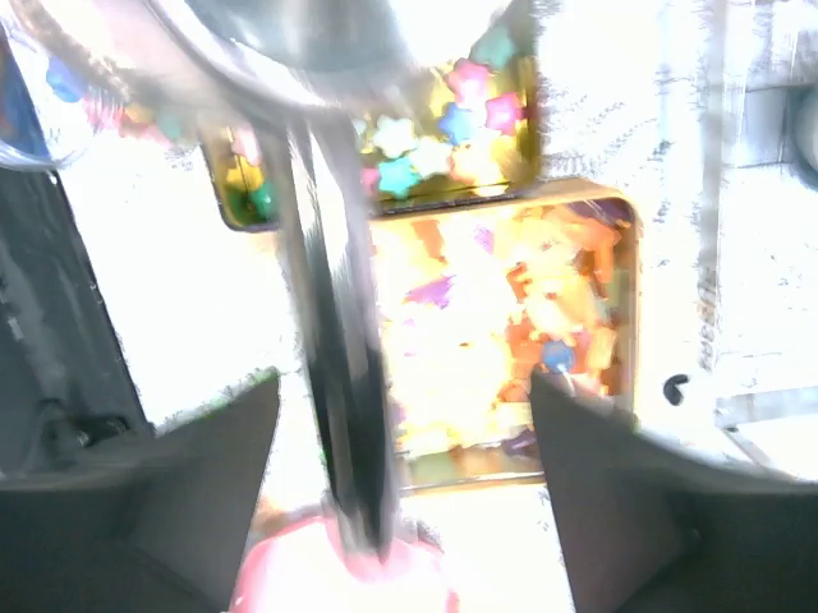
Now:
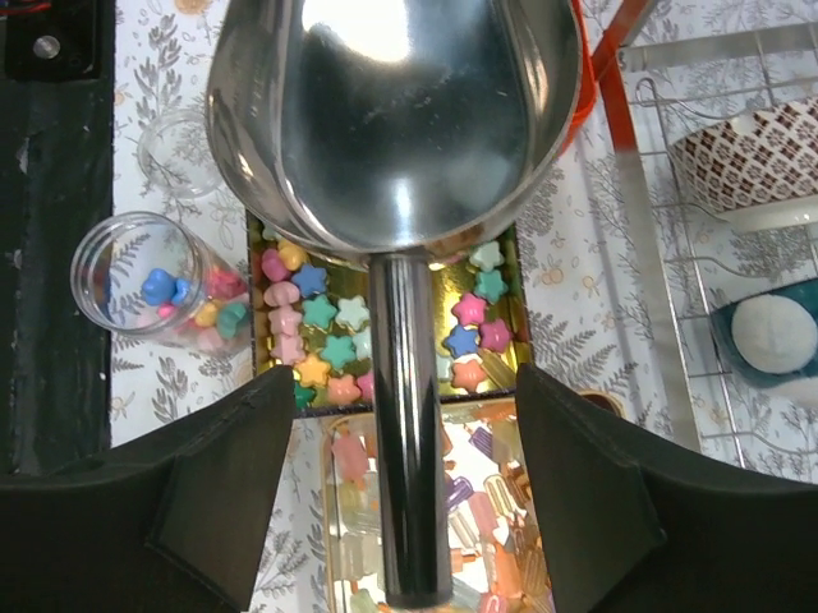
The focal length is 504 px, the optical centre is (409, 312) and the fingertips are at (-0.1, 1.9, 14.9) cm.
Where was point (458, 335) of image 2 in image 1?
[455, 116]
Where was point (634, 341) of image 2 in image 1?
[679, 113]
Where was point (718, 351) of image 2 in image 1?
[786, 132]
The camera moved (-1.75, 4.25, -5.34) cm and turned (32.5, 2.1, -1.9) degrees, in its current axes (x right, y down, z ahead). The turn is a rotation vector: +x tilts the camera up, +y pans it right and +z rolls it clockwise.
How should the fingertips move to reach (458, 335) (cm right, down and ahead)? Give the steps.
Match in image 1: (455, 116)
Lens distortion: small
With the camera's turn undone = (455, 116) rotated by (-32.5, -2.1, 1.9) degrees = (436, 414)
Disparity in y = 414 - 335 = 79 px
Pixels from centre = 414 - 312 = 102 px
Depth = (focal length * move down - pixels from centre * move ahead) / disparity = (504 * 4.25 - 102 * (-5.34)) / 79 = (2142 - (-544.68)) / 79 = 2686.68 / 79 = 34.0 cm
Right of the camera = (x - centre x) * depth / focal length = (458 - 409) * 34.0 / 504 = 3.3 cm
Down from the camera = (y - centre y) * depth / focal length = (335 - 312) * 34.0 / 504 = 1.6 cm
From the fingertips = (right, down, depth) - fingertips = (3.3, 1.6, 34.0) - (-0.1, 1.9, 14.9) = (3.4, -0.3, 19.1) cm
If I closed now, would that point be between the fingertips? no
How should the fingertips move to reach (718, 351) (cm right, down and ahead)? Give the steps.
Match in image 1: (786, 132)
Lens distortion: small
With the camera's turn undone = (786, 132) rotated by (-32.5, -2.1, 1.9) degrees = (749, 439)
Disparity in y = 439 - 351 = 88 px
Pixels from centre = 439 - 312 = 127 px
Depth = (focal length * move down - pixels from centre * move ahead) / disparity = (504 * 4.25 - 127 * (-5.34)) / 88 = (2142 - (-678.18)) / 88 = 2820.18 / 88 = 32.0 cm
Right of the camera ~ 19.9 cm
Down from the camera ~ 2.6 cm
From the fingertips = (right, down, depth) - fingertips = (19.9, 2.6, 32.0) - (-0.1, 1.9, 14.9) = (20.0, 0.7, 17.1) cm
If I closed now, would that point be between the fingertips? no
